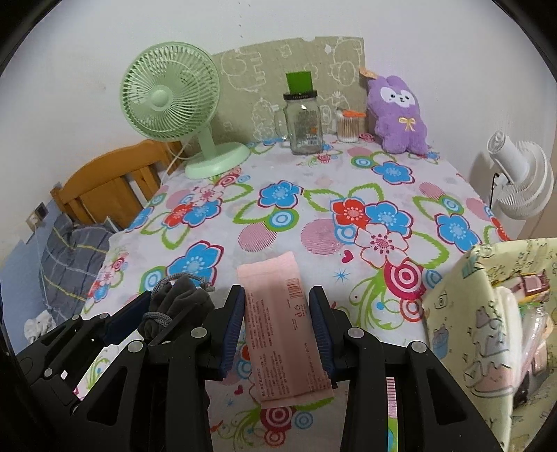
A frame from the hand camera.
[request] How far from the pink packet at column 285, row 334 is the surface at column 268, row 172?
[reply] About 0.356m
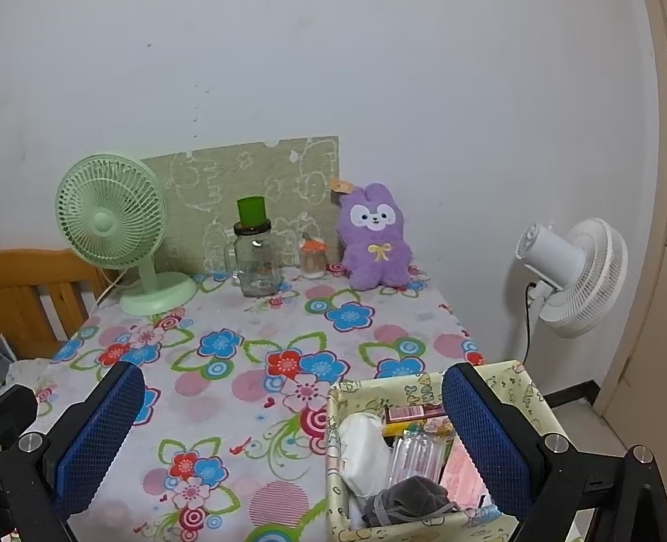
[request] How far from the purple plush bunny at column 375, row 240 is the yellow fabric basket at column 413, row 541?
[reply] About 0.551m
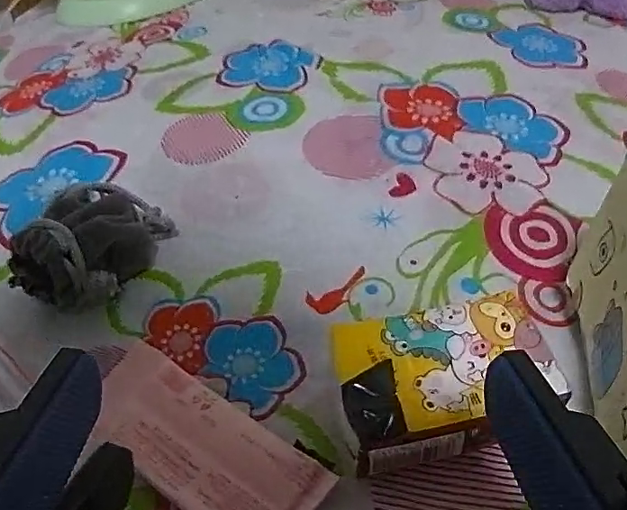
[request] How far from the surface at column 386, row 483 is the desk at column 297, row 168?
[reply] About 0.174m
